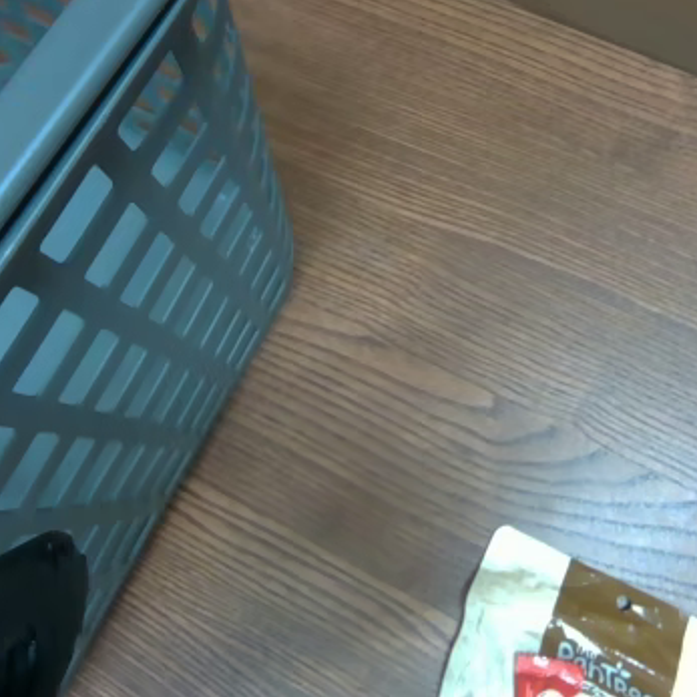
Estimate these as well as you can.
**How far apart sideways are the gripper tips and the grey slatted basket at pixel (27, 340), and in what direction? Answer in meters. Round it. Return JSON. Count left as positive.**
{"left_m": 0.11}

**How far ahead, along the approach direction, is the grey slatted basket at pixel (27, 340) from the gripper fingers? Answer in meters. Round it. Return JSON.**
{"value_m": 0.08}

